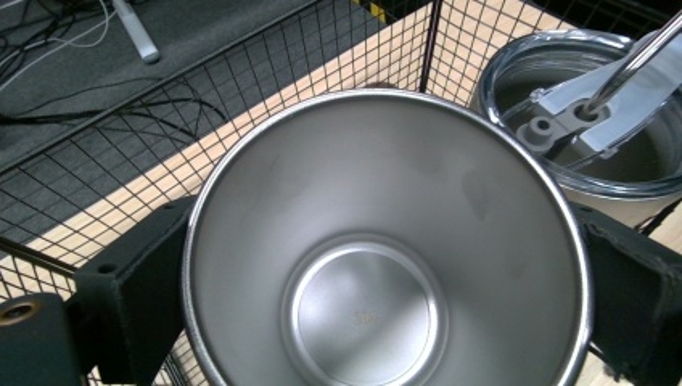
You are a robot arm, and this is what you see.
> Which is at less depth: the spot at [179, 367] or the spot at [365, 76]?
The spot at [179, 367].
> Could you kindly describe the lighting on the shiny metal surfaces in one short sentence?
The light is fairly soft, with bright highlights along the metal rims and the round base.
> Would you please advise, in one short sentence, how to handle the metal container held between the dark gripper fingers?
Please keep a steady, even grip on its sides and avoid squeezing so hard that it dents or slips.
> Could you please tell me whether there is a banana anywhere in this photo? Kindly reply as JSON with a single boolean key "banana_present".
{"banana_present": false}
